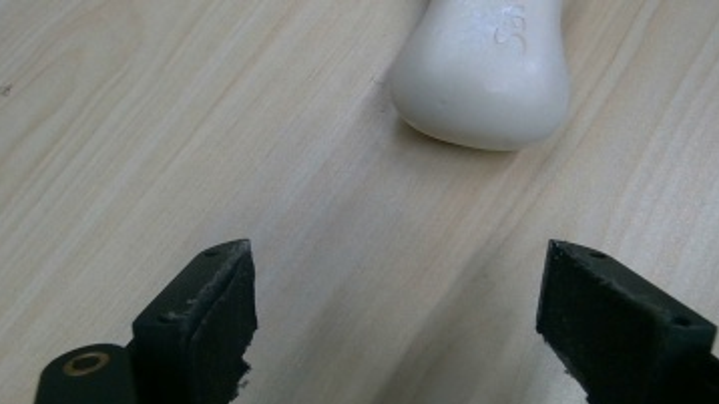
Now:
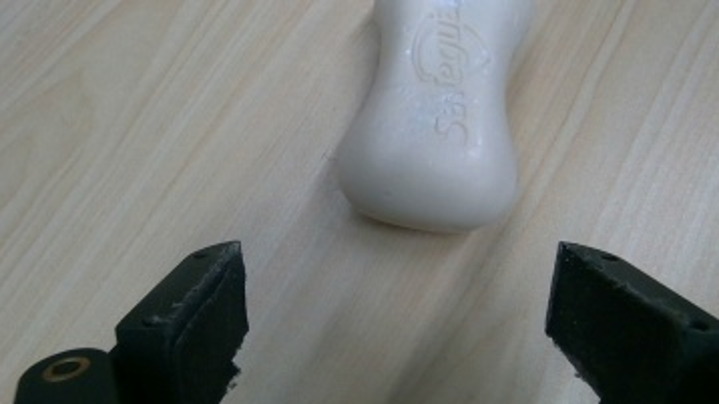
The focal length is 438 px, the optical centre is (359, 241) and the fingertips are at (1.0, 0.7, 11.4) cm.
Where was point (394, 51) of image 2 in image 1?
out of view
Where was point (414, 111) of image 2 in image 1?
[474, 21]
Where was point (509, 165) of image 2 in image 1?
[564, 82]
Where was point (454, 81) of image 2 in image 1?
out of view
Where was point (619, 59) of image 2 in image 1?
out of view
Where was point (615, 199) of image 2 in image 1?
[662, 133]
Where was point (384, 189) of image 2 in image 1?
[439, 97]
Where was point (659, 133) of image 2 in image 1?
[710, 73]
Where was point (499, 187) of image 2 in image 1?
[553, 102]
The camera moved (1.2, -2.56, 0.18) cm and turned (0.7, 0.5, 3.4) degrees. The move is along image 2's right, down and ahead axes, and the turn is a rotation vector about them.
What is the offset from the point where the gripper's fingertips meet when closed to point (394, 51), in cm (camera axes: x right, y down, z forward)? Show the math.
Match in image 1: out of view, so can't triangulate
Estimated depth ≈ 12.7 cm
Right of the camera = (x − centre x) × depth / focal length = (394 − 359) × 12.7 / 438 = 1.0 cm
Down from the camera = (y − centre y) × depth / focal length = (51 − 241) × 12.7 / 438 = -5.5 cm
Offset = (right, down, depth) − fingertips = (1.0, -5.5, 12.7) − (1.0, 0.7, 11.4) = (0.0, -6.2, 1.3) cm
Between the fingers? no
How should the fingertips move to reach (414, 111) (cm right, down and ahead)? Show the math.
Match in image 1: (474, 21)
Lens distortion: small
With the camera's turn undone = (474, 21) rotated by (-0.7, -0.5, -3.4) degrees = (456, 22)
Parallax in y = 22 − 111 = -89 px
Pixels from centre = 22 − 241 = -219 px
Depth = (focal length × move down − pixels from centre × move ahead) / parallax = (438 × (-2.56) − (-219) × 0.18) / (-89) = (-1121.28 − (-39.42)) / (-89) = -1081.86 / (-89) = 12.2 cm
Right of the camera = (x − centre x) × depth / focal length = (414 − 359) × 12.2 / 438 = 1.5 cm
Down from the camera = (y − centre y) × depth / focal length = (111 − 241) × 12.2 / 438 = -3.6 cm
Offset = (right, down, depth) − fingertips = (1.5, -3.6, 12.2) − (1.0, 0.7, 11.4) = (0.5, -4.3, 0.8) cm
Between the fingers? no
